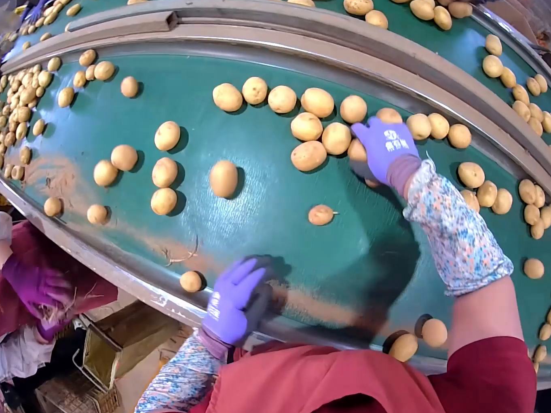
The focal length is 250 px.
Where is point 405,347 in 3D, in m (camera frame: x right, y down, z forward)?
(0.250, 0.260, 0.365)

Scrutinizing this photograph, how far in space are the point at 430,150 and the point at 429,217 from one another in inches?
9.03

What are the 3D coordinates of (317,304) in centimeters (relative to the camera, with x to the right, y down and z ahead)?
(7.7, 17.7, 42.2)

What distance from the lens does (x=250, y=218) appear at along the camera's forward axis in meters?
0.45

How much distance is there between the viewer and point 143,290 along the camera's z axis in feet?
1.31

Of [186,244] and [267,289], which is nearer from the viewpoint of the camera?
[267,289]

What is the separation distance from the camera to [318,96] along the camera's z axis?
407 millimetres

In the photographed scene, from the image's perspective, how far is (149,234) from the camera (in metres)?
0.47

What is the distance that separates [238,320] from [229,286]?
51 mm

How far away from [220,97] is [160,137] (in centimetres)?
13.5

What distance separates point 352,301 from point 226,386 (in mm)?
280

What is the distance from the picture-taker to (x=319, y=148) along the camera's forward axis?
40.5 cm

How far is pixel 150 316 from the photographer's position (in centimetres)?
91.8

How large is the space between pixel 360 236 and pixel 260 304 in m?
0.21

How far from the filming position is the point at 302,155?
40.8cm

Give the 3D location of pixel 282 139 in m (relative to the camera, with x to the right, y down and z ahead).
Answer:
(0.013, -0.124, 0.448)

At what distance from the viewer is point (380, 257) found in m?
0.42

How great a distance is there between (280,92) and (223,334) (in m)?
0.40

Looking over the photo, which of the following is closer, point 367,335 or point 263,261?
point 263,261

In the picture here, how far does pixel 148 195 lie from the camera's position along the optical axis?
0.47 meters
